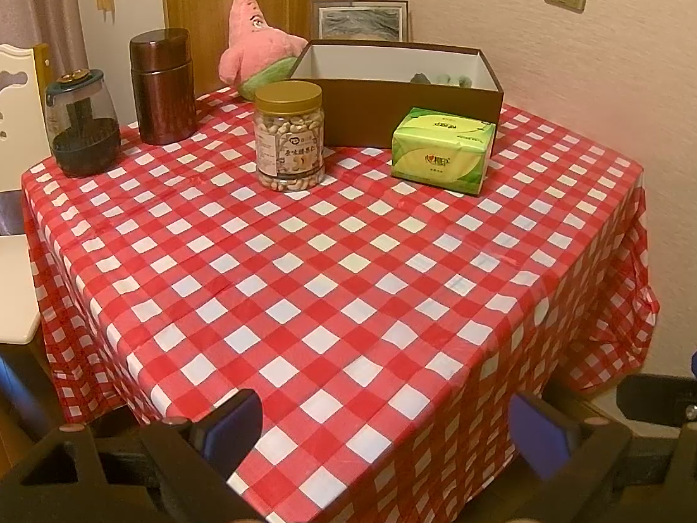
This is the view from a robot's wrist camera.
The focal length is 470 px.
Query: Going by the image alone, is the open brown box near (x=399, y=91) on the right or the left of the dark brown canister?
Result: right
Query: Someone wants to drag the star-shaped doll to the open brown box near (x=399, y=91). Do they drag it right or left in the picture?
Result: right
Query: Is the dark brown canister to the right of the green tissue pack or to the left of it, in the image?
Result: left
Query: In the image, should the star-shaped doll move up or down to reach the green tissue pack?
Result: down
